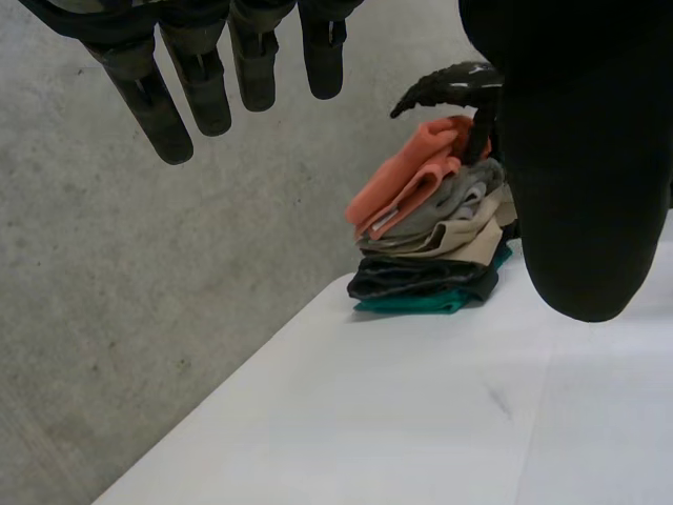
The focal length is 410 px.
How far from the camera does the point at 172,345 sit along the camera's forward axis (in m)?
0.69

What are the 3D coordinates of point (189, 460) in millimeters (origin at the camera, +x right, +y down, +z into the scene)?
(-198, 273, 548)

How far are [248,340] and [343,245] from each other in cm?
37.6

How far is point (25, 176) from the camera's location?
0.57m

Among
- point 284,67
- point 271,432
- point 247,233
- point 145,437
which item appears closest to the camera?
point 271,432

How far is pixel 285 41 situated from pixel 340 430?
3.066ft

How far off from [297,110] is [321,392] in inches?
28.23

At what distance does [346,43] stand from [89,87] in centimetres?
80.3

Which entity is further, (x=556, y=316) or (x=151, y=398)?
(x=151, y=398)

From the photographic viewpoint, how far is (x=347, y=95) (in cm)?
119.1

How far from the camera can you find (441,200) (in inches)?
22.41

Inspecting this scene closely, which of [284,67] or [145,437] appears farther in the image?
[284,67]

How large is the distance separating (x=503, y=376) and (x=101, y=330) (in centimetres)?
55.5

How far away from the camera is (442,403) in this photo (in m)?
0.43

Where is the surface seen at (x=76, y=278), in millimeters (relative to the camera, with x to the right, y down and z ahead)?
(-381, 32, 597)

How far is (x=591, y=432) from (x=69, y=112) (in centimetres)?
77.2

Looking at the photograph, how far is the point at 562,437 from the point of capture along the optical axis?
1.104ft

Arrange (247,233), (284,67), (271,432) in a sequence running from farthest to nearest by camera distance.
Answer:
(284,67), (247,233), (271,432)

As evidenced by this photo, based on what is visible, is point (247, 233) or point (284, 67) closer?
point (247, 233)

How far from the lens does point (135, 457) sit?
2.011 feet

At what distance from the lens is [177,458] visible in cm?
57.0

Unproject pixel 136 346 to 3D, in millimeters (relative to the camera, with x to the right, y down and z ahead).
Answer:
(-315, 142, 643)

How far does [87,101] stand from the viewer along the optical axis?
64.9cm
